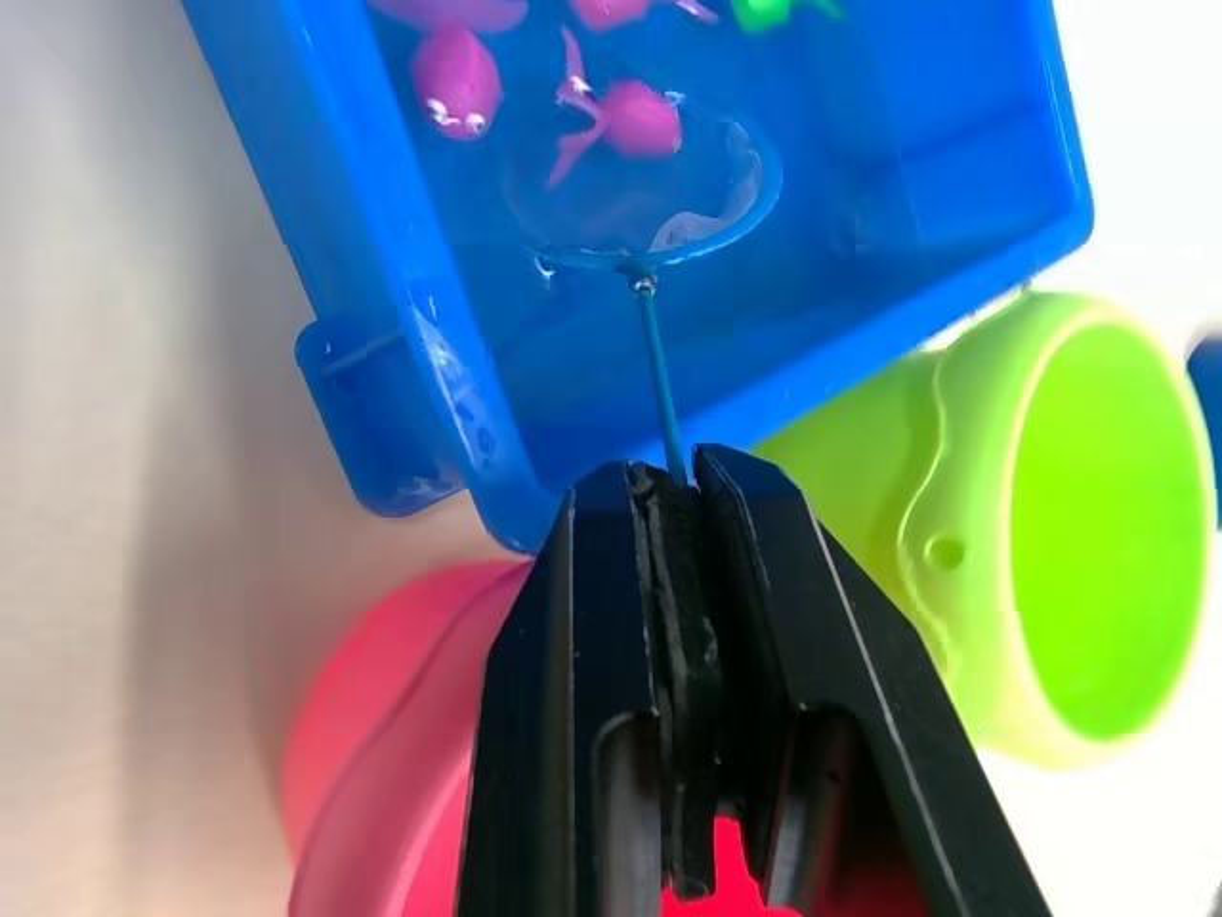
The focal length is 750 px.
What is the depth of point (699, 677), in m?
0.06
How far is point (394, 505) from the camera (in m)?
0.17
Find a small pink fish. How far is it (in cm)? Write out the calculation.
Pixel: (638, 123)
Edge pixels: (576, 108), (679, 117)
Apparent size = √((679 - 576)² + (117 - 108)²) = 103 px
Physical size ≈ 2.7 cm
Distance = focal length × physical size / apparent size = 750 × 2.7 / 103 = 19.7 cm
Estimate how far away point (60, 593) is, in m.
0.16
